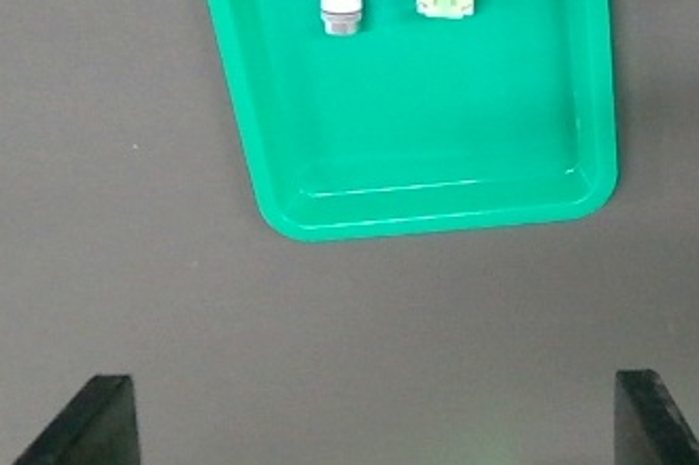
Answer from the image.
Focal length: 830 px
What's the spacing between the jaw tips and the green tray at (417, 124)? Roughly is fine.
~448 mm
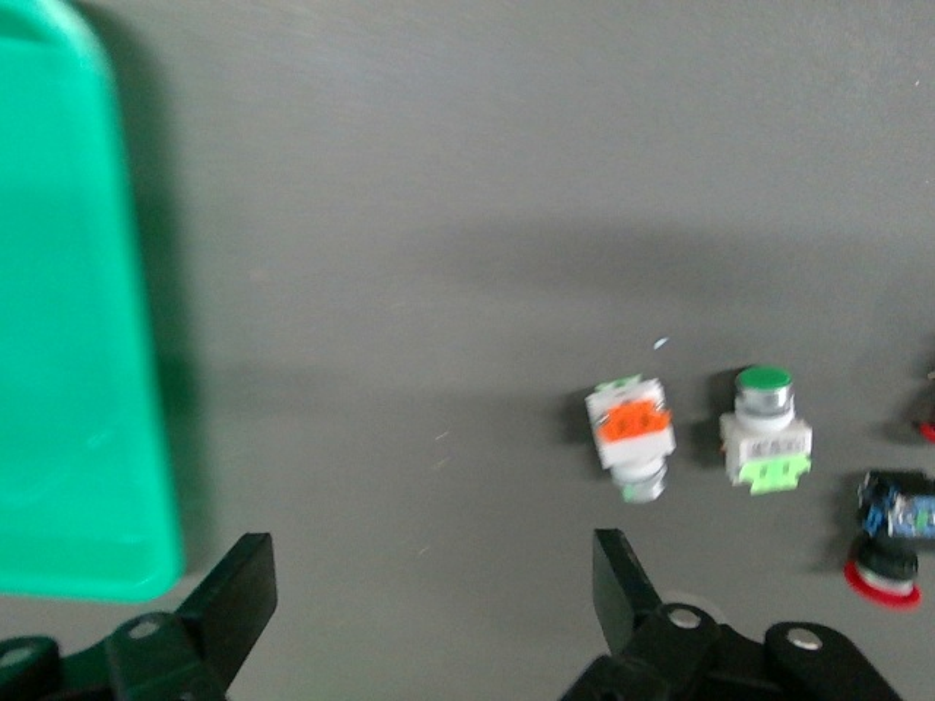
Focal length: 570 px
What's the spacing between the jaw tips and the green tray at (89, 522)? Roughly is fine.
~308 mm
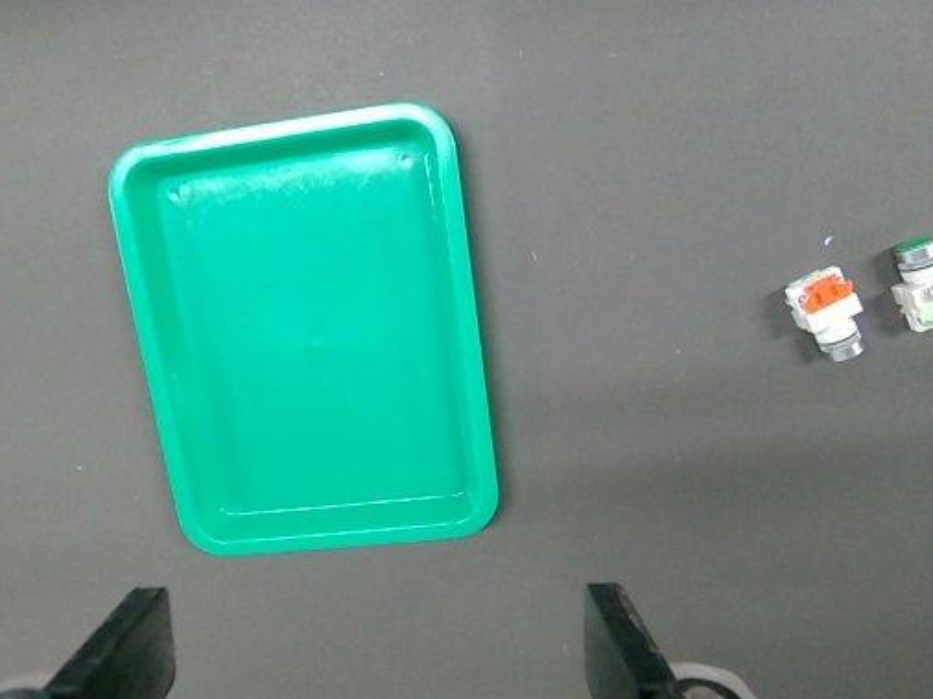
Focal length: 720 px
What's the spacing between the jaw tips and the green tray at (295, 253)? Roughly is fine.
~432 mm
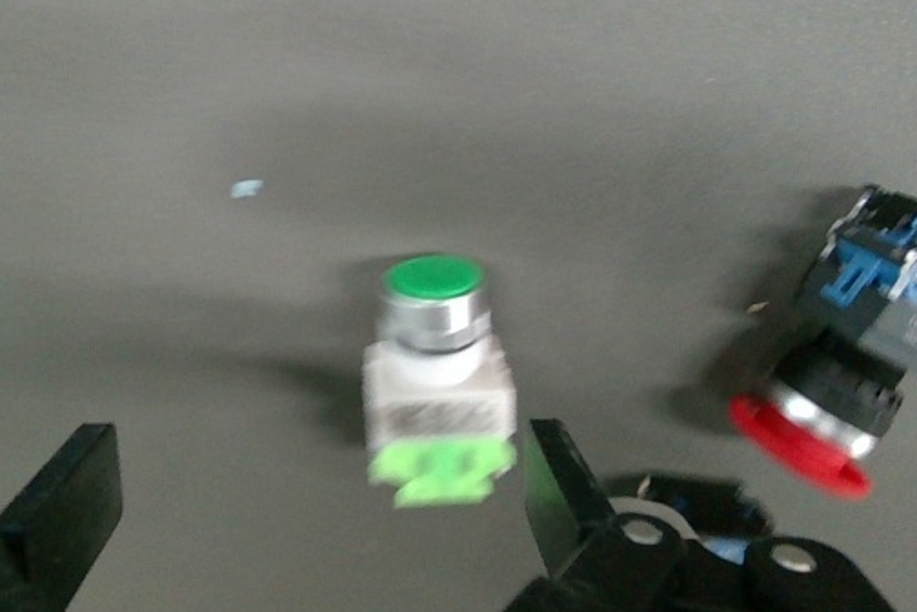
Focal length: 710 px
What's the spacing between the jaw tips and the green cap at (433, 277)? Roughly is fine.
~54 mm
